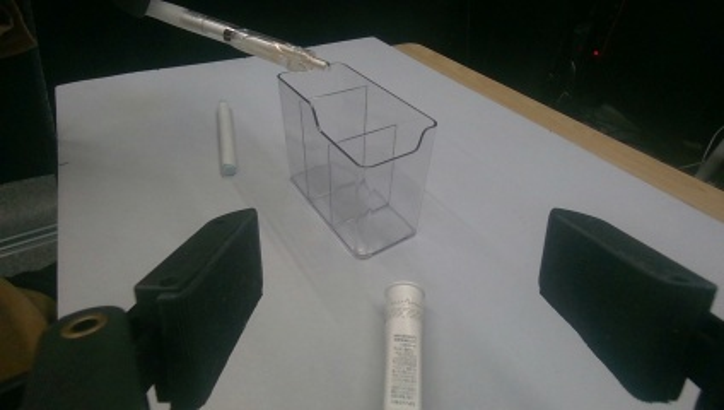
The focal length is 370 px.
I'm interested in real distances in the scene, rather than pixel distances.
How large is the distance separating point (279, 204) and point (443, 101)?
11.42 inches

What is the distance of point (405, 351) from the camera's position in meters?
0.207

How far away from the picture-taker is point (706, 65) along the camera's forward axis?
56.79 inches

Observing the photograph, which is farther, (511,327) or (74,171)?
(74,171)

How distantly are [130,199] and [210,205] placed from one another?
7.3cm

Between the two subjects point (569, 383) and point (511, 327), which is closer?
point (569, 383)

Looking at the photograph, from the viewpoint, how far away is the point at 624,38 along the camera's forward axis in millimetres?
1694

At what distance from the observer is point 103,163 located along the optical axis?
366mm

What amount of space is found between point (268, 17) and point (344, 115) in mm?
803

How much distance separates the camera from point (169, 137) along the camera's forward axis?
40.6 cm

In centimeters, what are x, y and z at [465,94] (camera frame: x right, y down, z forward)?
(14.6, -15.6, 52.5)

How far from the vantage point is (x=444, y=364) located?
8.84 inches

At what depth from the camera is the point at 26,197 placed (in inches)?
52.07

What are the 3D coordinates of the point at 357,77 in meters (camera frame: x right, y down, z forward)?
(-0.004, -0.104, 0.304)

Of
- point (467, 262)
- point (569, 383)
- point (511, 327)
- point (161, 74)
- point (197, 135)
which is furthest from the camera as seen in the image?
point (161, 74)

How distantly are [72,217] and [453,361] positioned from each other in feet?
1.046

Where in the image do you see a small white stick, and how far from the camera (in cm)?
(226, 135), 39.8 cm

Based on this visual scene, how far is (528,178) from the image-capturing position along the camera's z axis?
1.238 ft
